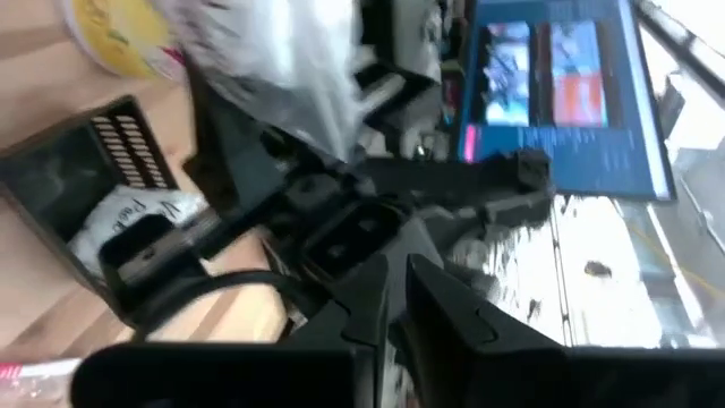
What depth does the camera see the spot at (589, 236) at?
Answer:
Around 355.8 cm.
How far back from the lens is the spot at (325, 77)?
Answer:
Around 11.8 cm.
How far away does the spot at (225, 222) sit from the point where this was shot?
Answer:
Around 16.6 cm.
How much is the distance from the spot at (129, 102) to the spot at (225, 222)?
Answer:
Around 20.6 cm.
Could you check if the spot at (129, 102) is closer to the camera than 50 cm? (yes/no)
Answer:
Yes.
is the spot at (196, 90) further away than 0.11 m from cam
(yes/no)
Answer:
Yes.
